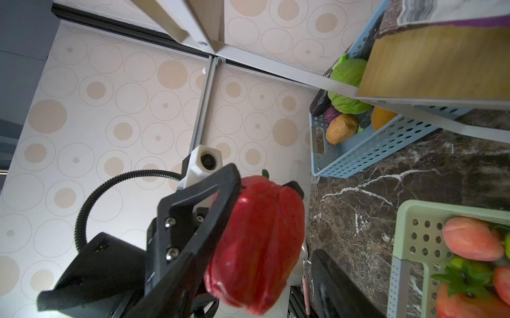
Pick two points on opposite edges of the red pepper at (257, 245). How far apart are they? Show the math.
Actual span ≈ 4.9 cm
Endpoints: (223, 232), (297, 260)
Apparent span = √((297 − 223)² + (260 − 232)²) = 79 px
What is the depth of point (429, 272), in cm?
20.2
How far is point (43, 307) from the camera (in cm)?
13.0
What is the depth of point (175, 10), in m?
0.09
